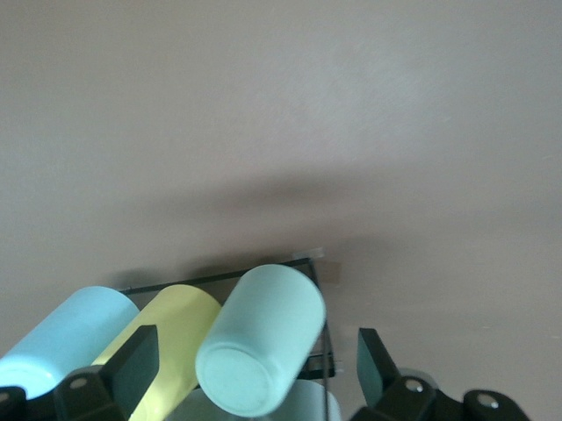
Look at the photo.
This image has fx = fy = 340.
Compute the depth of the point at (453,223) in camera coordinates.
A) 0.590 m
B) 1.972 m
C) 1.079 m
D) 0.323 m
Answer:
D)
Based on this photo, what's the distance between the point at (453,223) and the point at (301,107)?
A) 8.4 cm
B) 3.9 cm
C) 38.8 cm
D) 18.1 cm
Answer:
D)
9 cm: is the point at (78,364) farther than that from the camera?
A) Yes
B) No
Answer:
A)
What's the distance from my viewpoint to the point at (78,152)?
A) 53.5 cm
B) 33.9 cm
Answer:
B)
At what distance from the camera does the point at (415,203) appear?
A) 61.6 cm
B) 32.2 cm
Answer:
B)
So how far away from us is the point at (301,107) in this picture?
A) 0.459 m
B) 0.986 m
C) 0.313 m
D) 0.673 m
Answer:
C)
